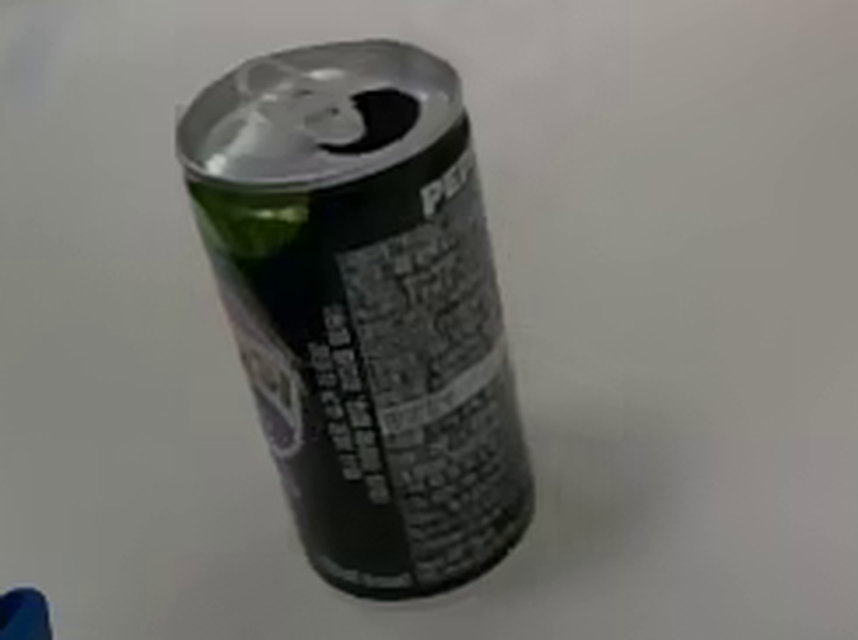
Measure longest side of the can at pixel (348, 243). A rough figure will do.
~11 cm

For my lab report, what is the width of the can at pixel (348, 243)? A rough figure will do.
~5 cm

